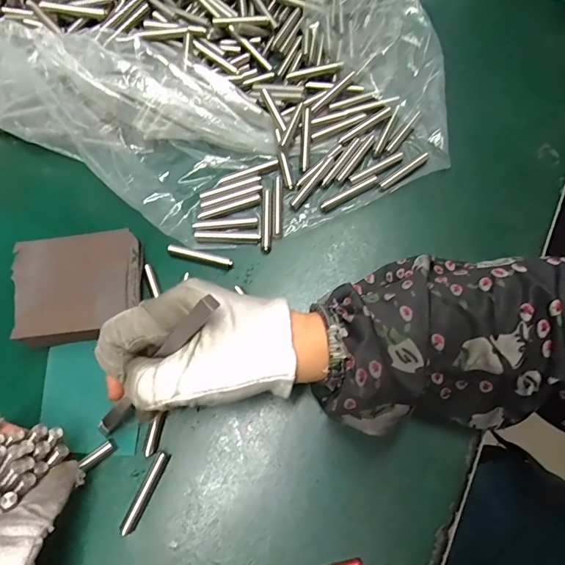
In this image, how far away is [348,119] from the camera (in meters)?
0.337

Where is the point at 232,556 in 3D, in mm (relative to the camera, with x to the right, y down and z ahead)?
(-29, 159, 242)

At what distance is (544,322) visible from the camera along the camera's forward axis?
21.5 centimetres

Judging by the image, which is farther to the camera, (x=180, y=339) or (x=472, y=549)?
(x=472, y=549)

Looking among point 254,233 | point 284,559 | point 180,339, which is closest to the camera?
point 180,339

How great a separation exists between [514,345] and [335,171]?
176 millimetres

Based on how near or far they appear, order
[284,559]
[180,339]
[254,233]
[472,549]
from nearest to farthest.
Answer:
[180,339] → [284,559] → [254,233] → [472,549]

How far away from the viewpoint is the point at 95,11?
336 millimetres

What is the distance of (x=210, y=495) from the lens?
0.254 metres

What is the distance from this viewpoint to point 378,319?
223 millimetres

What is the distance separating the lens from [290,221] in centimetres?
31.3

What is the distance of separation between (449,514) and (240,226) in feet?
0.751

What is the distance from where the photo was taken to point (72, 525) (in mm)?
251

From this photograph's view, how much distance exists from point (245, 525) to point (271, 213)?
0.671 ft

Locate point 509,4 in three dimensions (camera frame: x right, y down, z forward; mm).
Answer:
(203, -248, 374)

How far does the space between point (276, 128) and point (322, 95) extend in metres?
0.049

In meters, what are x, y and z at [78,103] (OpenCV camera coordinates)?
(-0.159, -0.139, 0.325)

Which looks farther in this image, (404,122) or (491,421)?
(404,122)

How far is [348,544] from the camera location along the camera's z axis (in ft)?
0.802

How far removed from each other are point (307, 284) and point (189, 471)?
144mm

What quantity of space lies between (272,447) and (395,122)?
9.97 inches

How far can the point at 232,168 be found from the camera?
0.332m
